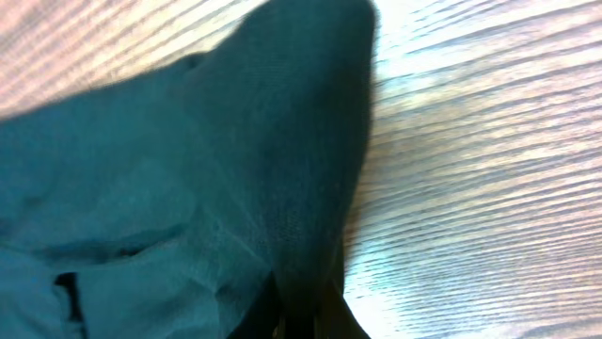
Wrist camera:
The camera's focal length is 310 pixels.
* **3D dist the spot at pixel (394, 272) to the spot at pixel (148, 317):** 7 in.
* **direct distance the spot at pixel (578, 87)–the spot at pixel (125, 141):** 10 in.
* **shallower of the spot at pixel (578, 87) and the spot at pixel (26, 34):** The spot at pixel (578, 87).
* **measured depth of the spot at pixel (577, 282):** 6 in.
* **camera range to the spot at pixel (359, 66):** 6 in.
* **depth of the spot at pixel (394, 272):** 7 in.
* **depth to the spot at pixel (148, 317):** 9 in.
